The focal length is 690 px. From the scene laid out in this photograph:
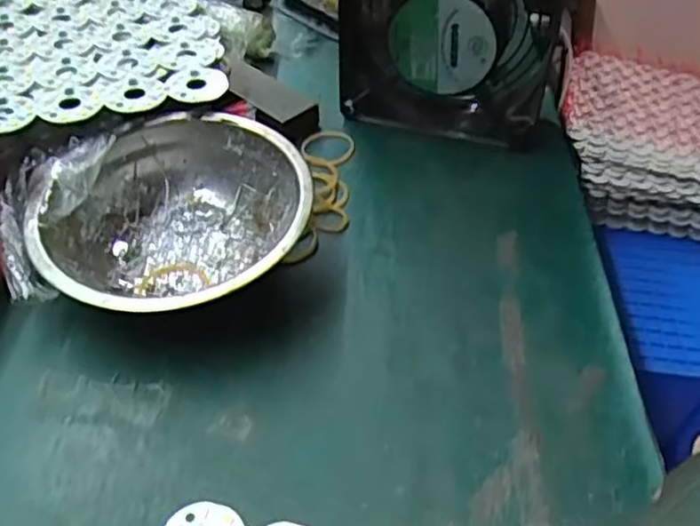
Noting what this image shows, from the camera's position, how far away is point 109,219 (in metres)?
0.355

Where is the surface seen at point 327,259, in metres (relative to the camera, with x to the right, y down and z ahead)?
(-0.011, -0.002, 0.351)

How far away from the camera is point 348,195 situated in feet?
1.250

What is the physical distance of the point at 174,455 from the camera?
0.895 ft

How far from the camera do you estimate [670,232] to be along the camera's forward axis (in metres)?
1.060

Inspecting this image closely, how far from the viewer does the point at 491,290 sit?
335 mm

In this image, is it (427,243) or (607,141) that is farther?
(607,141)

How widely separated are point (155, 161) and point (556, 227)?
214mm

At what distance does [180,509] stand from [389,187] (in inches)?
8.14

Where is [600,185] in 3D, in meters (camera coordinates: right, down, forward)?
(0.364, -0.113, 1.004)

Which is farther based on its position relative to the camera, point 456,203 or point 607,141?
point 607,141

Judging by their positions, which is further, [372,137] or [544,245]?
[372,137]

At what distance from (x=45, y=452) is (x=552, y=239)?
256 mm

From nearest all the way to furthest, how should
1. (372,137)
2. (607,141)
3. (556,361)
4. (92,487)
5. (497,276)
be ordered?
(92,487), (556,361), (497,276), (372,137), (607,141)

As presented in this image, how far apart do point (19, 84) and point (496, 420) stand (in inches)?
11.04

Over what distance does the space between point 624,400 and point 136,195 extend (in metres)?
0.257

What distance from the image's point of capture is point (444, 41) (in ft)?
1.245

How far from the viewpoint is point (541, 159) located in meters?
0.405

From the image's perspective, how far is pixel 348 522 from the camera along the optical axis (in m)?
0.254

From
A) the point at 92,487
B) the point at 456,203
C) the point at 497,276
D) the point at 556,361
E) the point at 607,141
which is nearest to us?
the point at 92,487

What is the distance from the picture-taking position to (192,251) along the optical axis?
0.344m

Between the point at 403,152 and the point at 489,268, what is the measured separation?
10.5 cm

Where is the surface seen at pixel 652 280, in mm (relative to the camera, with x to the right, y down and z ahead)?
(435, 25, 996)
